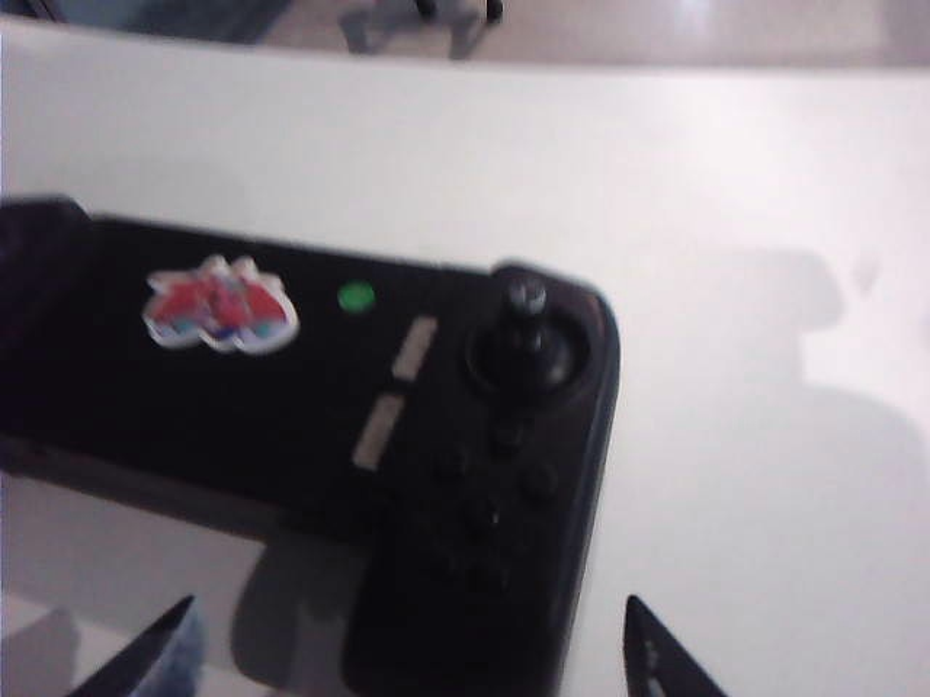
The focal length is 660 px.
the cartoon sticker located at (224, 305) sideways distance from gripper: left 0.063 m
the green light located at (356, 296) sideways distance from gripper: left 0.026 m
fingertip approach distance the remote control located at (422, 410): 0.056 m
